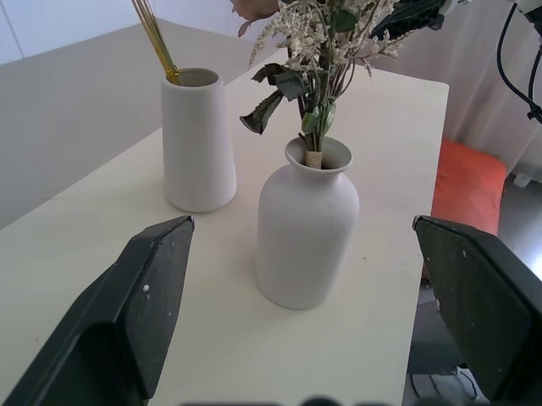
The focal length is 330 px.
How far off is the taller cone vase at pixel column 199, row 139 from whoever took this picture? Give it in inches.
Approx. 12.5 inches.
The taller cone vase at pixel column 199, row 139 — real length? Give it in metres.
Approx. 0.146 metres.
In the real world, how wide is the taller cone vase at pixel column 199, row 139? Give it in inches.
Approx. 2.6 inches.
